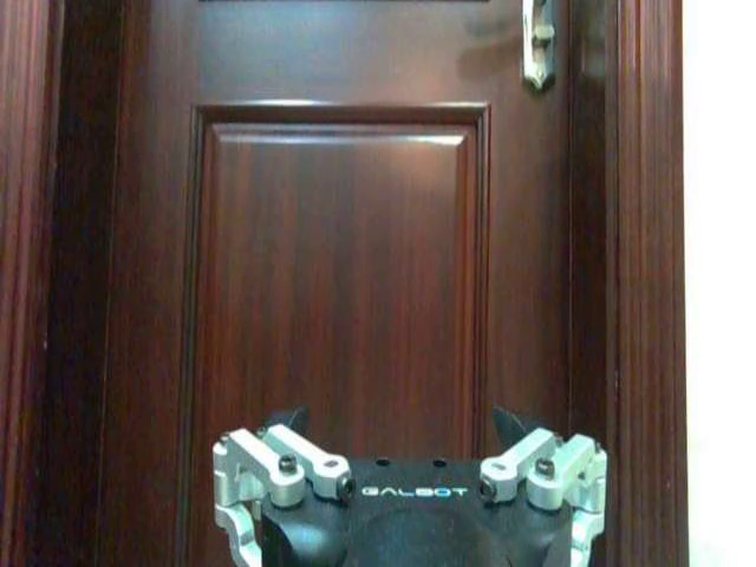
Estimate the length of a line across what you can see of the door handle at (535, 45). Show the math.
Physical size ≈ 4.2 cm
Edge pixels: (524, 45), (555, 45)
Size in the image = 555 − 524 = 31 px
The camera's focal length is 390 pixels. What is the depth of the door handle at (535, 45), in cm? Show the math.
Depth = focal length × physical size ÷ size in the image = 390 × 4.2 ÷ 31 = 52.8 cm
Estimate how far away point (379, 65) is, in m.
0.57
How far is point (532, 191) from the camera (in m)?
0.55
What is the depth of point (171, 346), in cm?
55.2
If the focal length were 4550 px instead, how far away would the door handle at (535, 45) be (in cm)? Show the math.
Depth = focal length × physical size ÷ size in the image = 4550 × 4.2 ÷ 31 = 616.5 cm
